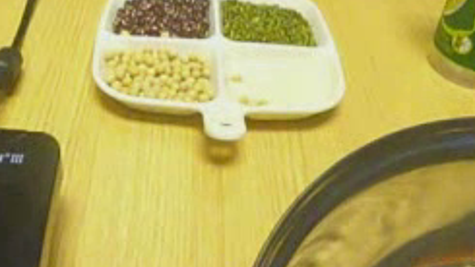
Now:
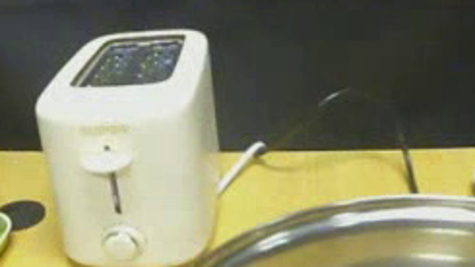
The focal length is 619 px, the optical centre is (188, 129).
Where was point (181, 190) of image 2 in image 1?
out of view
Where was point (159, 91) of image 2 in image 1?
out of view
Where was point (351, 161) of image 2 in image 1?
out of view
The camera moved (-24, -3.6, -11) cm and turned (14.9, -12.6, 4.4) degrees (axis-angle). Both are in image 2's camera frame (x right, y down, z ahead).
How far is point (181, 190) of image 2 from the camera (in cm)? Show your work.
In image 1: out of view, so can't triangulate
Estimated depth ≈ 45.6 cm
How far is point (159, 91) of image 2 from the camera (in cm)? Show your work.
In image 1: out of view, so can't triangulate
Estimated depth ≈ 45.8 cm
